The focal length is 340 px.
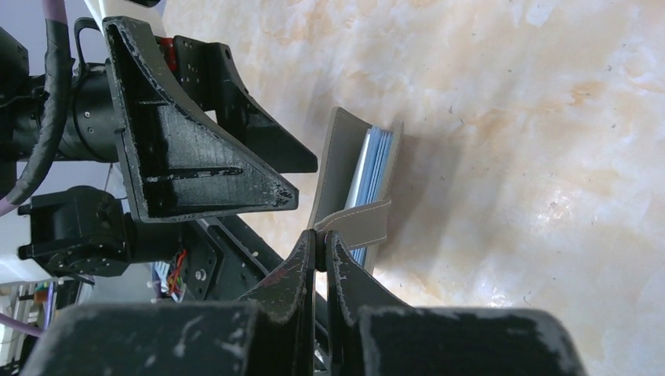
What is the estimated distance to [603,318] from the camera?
0.168m

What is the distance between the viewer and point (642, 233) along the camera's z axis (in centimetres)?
16.1

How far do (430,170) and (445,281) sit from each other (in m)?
0.075

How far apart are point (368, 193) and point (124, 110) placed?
0.138 meters

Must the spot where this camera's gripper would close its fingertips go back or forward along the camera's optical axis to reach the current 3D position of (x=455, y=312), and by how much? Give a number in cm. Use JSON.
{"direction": "back", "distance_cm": 11.6}

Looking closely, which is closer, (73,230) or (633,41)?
(633,41)

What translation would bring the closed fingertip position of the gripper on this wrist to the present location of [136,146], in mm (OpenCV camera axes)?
(-92, -42, 15)

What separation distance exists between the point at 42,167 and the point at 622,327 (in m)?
0.295

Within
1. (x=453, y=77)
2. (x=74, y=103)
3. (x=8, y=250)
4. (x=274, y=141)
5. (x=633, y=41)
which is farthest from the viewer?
(x=8, y=250)

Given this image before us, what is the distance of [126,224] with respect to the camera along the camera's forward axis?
38.1 centimetres

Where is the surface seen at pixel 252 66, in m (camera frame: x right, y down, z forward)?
(-0.089, -0.136, 0.372)

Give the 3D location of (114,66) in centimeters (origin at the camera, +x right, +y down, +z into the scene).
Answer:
(-10.0, -5.7, 15.5)

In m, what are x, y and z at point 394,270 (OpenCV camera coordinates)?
(0.044, 0.058, 0.246)

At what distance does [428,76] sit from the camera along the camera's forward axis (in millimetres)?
238

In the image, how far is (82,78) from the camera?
19.7cm

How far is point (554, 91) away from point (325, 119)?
0.557ft

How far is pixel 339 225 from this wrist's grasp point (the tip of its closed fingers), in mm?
9

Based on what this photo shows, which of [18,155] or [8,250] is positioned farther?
[8,250]

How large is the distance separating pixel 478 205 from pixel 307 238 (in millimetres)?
131

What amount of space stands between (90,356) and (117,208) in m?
0.405

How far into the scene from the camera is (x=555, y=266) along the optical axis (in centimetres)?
18.3

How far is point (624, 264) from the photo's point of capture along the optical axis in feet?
0.540

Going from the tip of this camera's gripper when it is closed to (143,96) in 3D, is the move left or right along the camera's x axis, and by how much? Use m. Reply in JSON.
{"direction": "left", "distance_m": 0.088}

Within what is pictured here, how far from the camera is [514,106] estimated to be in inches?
7.90

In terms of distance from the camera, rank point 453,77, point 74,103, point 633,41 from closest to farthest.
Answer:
point 633,41 → point 74,103 → point 453,77

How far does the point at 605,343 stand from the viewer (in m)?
0.168

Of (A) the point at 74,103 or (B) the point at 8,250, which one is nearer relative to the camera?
(A) the point at 74,103
